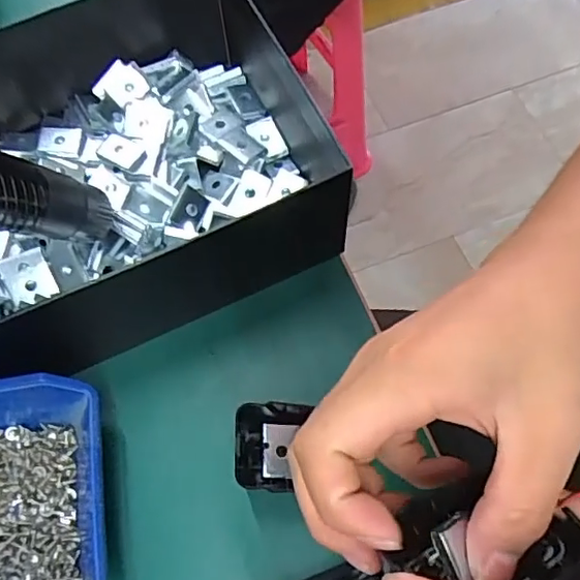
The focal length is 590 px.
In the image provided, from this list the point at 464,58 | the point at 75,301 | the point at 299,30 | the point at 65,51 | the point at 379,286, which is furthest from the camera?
the point at 464,58

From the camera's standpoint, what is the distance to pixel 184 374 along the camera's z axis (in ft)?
1.13

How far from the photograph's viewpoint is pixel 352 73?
107.3cm

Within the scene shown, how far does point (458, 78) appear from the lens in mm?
1413

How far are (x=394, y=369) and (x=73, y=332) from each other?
0.600 ft

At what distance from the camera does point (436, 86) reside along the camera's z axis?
54.96 inches

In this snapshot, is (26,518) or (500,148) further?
(500,148)

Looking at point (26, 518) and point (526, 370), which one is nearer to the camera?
point (526, 370)

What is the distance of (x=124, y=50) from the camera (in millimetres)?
391

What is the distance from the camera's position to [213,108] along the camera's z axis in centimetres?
41.0

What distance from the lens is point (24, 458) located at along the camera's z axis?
1.019ft

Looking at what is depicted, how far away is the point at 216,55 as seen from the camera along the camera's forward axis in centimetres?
42.2

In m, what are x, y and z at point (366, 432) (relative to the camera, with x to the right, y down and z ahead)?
(0.024, 0.045, 0.182)

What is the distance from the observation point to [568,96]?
139.7cm

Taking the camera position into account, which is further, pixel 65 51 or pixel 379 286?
pixel 379 286

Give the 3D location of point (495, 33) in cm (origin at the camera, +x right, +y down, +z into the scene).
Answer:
(49.3, -61.0, 147.1)

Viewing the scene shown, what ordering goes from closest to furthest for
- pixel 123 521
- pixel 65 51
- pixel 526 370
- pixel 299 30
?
1. pixel 526 370
2. pixel 123 521
3. pixel 65 51
4. pixel 299 30

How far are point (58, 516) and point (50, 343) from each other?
0.09m

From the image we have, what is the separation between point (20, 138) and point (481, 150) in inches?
44.32

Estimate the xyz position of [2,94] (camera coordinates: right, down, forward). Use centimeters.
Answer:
(-18.2, -12.2, 37.9)

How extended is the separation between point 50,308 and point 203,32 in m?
0.23

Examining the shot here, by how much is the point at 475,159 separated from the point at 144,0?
3.468 ft

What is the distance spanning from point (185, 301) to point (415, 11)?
1.43 metres
